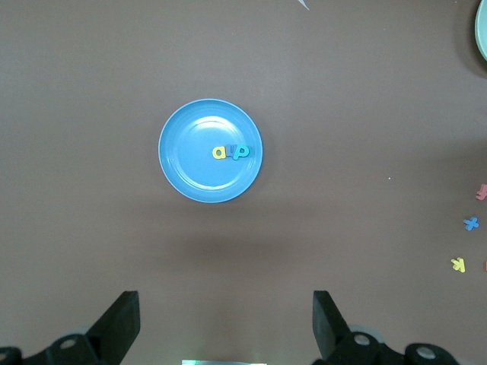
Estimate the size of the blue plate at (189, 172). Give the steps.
Actual span ≈ 19.8 cm
Opposite edges: (210, 99), (210, 203)
Span in the image = 203 - 99 = 104 px
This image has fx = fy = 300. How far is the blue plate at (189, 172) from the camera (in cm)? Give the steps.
Depth = focal length * actual span / span in the image = 300 * 19.8 / 104 = 57.1 cm
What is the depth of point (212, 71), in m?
0.56
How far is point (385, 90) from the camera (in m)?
0.57
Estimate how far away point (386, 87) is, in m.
0.57
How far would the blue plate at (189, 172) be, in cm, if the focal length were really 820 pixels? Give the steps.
Depth = focal length * actual span / span in the image = 820 * 19.8 / 104 = 156.1 cm
